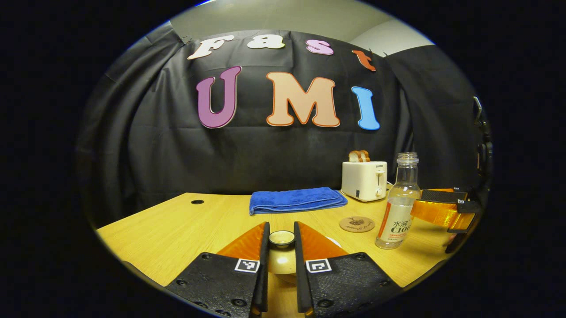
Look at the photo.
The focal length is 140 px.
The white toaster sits 16.6 inches from the camera.
